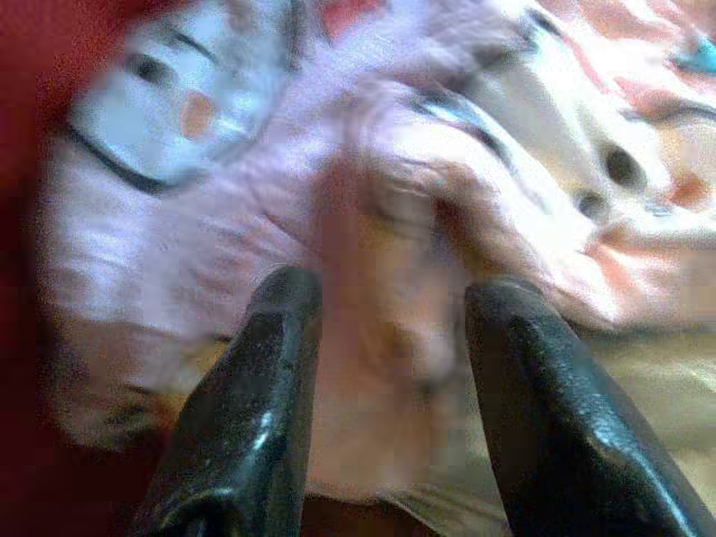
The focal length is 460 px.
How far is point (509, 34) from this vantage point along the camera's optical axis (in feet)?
0.827

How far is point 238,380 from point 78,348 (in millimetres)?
256

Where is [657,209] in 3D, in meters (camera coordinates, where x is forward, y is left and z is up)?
(0.226, -0.150, 0.029)

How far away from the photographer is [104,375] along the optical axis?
0.269 m

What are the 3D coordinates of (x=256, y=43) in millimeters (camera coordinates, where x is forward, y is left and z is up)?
(333, 74, 165)

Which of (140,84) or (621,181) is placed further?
(140,84)

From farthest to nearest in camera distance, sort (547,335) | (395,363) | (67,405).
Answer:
1. (67,405)
2. (395,363)
3. (547,335)

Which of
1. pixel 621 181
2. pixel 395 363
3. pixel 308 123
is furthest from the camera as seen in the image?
pixel 308 123

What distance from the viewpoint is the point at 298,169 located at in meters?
0.268

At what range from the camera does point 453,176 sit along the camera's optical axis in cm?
15.1

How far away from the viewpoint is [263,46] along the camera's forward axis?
333mm

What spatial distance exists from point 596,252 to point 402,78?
0.135 meters

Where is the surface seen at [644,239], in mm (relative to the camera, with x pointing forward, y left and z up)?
(218, -139, 14)

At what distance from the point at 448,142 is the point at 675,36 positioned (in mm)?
253

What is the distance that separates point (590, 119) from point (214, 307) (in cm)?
23.0

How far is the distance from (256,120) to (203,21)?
0.090m

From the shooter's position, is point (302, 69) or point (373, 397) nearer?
point (373, 397)

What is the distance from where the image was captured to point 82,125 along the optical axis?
277 mm

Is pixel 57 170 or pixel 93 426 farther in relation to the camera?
pixel 93 426

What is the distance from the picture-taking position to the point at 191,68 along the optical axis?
0.313 metres

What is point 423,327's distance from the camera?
0.174m

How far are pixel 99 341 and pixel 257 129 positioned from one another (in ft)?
0.532

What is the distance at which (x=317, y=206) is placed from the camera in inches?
10.07
